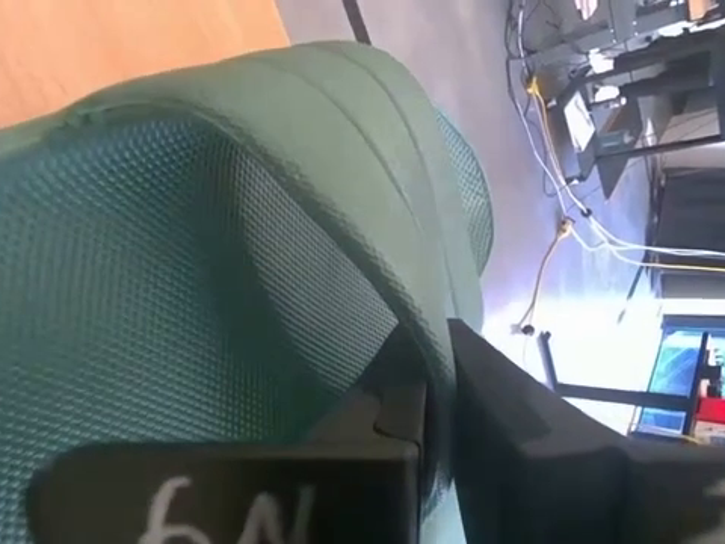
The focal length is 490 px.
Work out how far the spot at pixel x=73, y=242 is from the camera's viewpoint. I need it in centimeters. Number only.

9.0

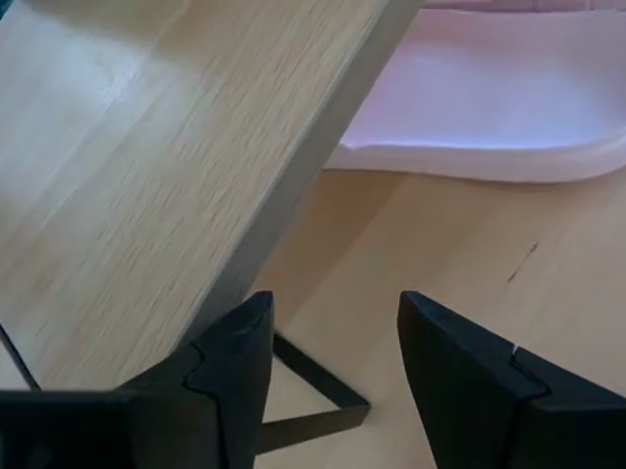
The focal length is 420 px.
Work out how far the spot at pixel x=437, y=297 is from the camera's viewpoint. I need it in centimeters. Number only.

20.6

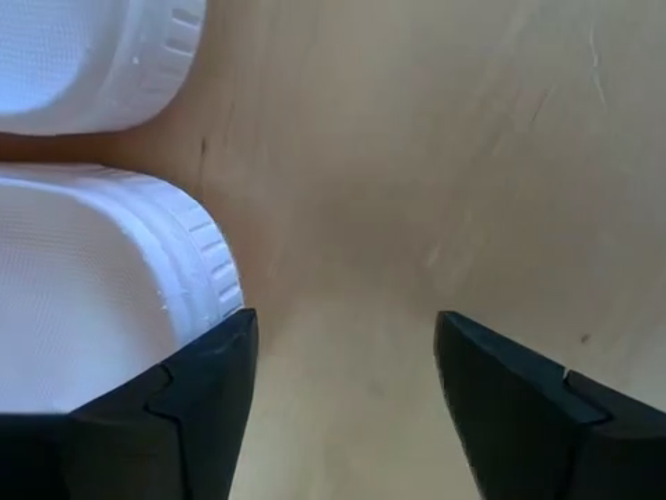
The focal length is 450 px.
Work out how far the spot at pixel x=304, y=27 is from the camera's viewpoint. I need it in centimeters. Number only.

9.4

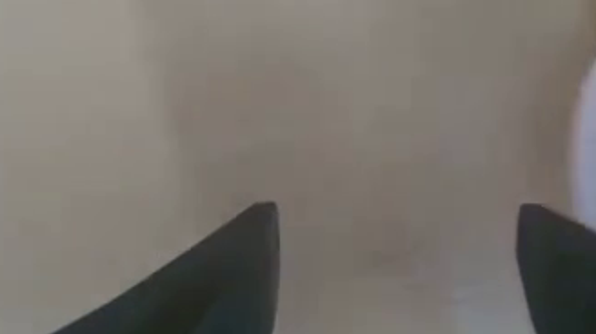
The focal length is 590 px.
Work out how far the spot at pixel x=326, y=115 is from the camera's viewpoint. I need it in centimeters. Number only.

12.3

